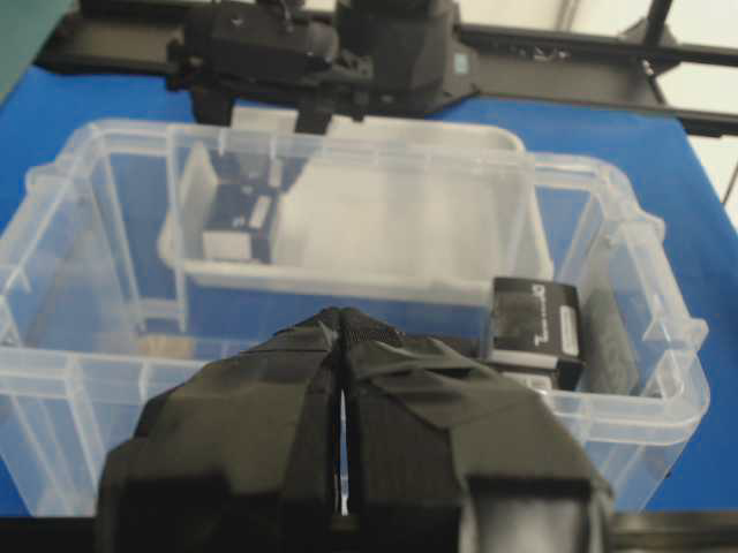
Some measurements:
distance camera the point at <730, 255>
A. 36.8 inches B. 25.0 inches
B
How far apart are the point at <615, 401> and the case wall at <646, 380> in real space, point to point?
A. 0.8 inches B. 1.3 inches C. 1.9 inches
C
How far do you reckon the point at <44, 81> is from the point at <535, 366>?
A. 6.7 inches B. 12.9 inches C. 24.6 inches
C
How far is the point at <172, 156> from where the picture was taken?
A. 17.0 inches B. 8.3 inches C. 71.4 inches D. 34.8 inches
A
Of the point at <614, 339> and the point at <615, 401>, which lies nearer to the camera?
A. the point at <614, 339> B. the point at <615, 401>
B
Please report the distance between the lens and the case wall at <646, 380>.
A. 9.7 inches B. 13.7 inches
B
Tell me the distance between the point at <195, 512> and the point at <730, 255>.
A. 13.6 inches B. 26.1 inches
B
